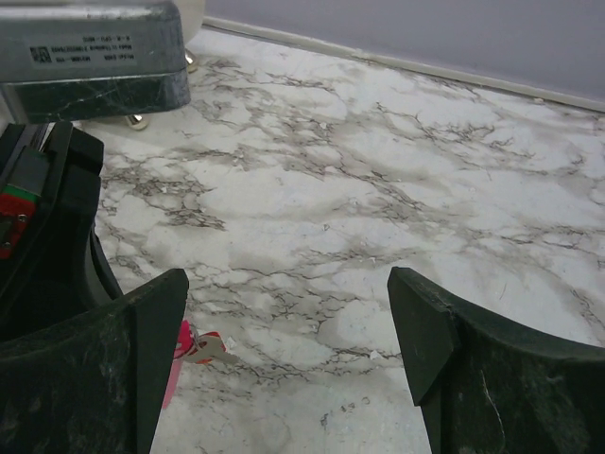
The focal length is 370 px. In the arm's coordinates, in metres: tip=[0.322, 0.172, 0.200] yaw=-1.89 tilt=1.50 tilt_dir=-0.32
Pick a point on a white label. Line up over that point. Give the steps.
White label: pixel (58, 51)
Spot straight below the gripper: (299, 383)
Error right in the image ≈ -0.044 m
Error up in the image ≈ 0.006 m
Image right, in the arm's axes = (cos(yaw), sin(yaw)) = (cos(-1.89), sin(-1.89)) = (-0.314, -0.949)
Image up, in the arm's axes = (-sin(yaw), cos(yaw)) = (0.949, -0.314)
Move = error right × image right + error up × image up = -0.044 × (-0.314, -0.949) + 0.006 × (0.949, -0.314) = (0.020, 0.040) m
Goal = tip + move = (0.322, 0.172) + (0.020, 0.040) = (0.342, 0.212) m
Length of the move = √(0.020² + 0.040²) = 0.045 m
Lined up before moving (within 0.02 m)? 0.045 ≥ 0.02, so no
